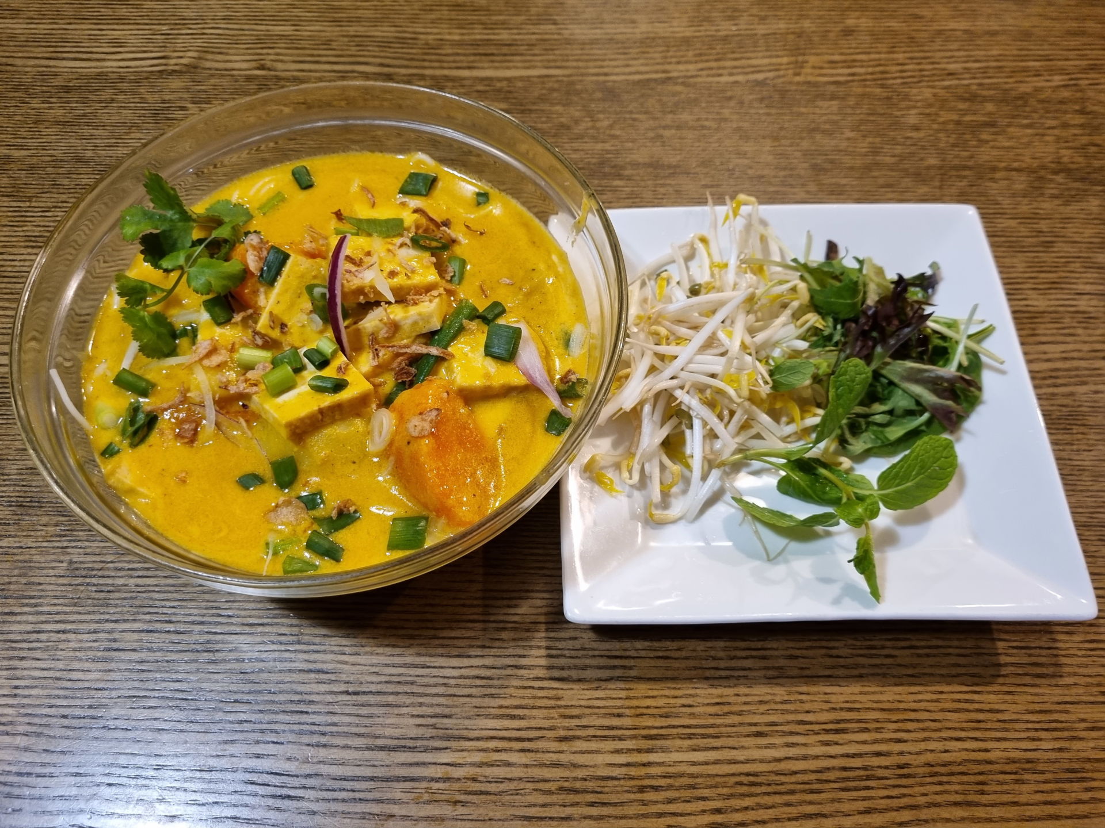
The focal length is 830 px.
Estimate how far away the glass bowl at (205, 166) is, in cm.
34.4
